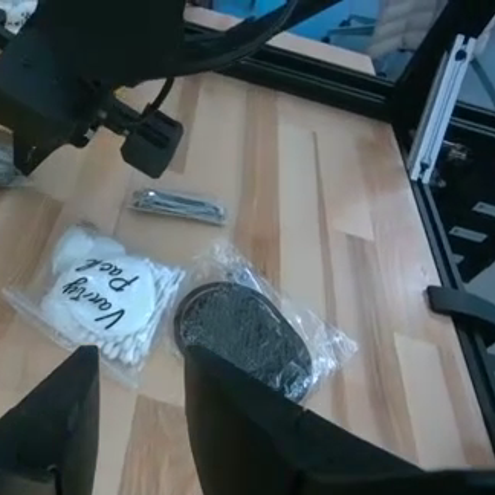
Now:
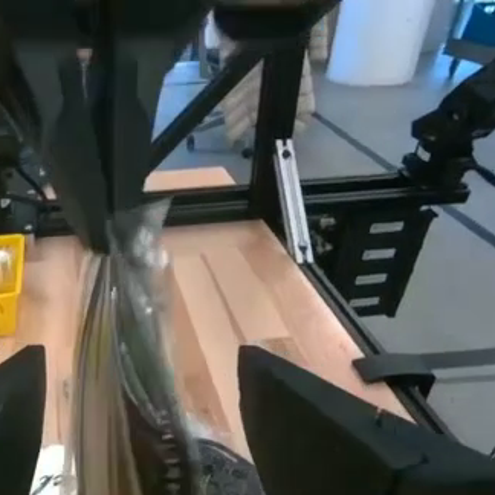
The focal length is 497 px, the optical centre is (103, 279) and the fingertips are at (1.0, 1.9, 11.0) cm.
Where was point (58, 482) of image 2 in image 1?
[105, 268]
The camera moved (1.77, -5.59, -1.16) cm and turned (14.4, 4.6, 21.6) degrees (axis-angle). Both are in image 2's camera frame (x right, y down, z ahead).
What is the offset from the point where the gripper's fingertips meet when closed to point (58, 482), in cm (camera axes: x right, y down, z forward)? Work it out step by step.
Match in image 1: (105, 268)
Lens distortion: small
With the camera's turn undone = (105, 268) rotated by (-14.4, -4.6, -21.6) degrees = (85, 400)
Parallax in y = 400 − 482 = -82 px
Pixels from centre = 400 − 279 = 121 px
Depth = (focal length × move down − pixels from centre × move ahead) / parallax = (497 × (-5.59) − 121 × (-1.16)) / (-82) = (-2778.23 − (-140.36)) / (-82) = -2637.87 / (-82) = 32.2 cm
Right of the camera = (x − centre x) × depth / focal length = (58 − 103) × 32.2 / 497 = -2.9 cm
Down from the camera = (y − centre y) × depth / focal length = (482 − 279) × 32.2 / 497 = 13.2 cm
From the fingertips = (right, down, depth) − fingertips = (-2.9, 13.2, 32.2) − (1.0, 1.9, 11.0) = (-3.9, 11.3, 21.2) cm
Between the fingers? no
